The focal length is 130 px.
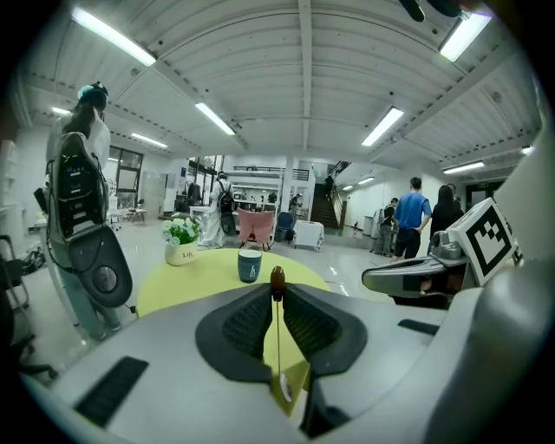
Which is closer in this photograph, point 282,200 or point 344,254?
point 344,254

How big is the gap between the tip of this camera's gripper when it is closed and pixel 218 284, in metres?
0.35

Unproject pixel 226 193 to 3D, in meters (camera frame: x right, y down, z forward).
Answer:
(-0.982, -0.531, 2.497)

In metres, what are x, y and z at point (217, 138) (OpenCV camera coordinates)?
(-1.828, -2.550, 3.501)

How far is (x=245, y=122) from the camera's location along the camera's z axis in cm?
278.9

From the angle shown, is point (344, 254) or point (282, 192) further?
point (282, 192)

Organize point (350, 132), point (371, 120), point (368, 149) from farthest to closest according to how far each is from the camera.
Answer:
point (368, 149), point (350, 132), point (371, 120)

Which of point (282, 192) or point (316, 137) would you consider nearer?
point (316, 137)

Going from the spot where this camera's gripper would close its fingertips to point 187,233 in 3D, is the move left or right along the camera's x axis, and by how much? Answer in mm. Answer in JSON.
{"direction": "left", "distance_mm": 327}

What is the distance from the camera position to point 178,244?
378 mm

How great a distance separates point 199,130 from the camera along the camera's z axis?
298.5 centimetres

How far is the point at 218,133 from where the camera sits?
3.26 m

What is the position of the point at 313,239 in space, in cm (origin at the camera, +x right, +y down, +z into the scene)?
(88.8, 46.1, 307.5)

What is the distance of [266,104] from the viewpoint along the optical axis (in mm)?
2101

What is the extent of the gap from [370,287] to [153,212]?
587.3cm

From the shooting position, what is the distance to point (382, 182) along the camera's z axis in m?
4.37

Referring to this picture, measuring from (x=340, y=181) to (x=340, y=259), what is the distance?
3.45 m

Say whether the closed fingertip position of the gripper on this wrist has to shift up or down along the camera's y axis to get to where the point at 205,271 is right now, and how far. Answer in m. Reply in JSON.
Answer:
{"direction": "down", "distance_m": 0.132}

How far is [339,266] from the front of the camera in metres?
2.36

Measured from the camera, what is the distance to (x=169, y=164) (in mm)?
3954

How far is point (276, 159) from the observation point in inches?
193.65

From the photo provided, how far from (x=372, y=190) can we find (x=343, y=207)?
60.26 inches

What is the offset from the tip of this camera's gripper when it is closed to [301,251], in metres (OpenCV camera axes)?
(0.575, 0.682, 2.898)

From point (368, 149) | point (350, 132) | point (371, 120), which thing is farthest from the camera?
point (368, 149)

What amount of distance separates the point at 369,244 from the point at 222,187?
16.007ft

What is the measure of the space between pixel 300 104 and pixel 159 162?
497.2 centimetres

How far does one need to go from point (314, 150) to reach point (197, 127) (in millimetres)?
3505
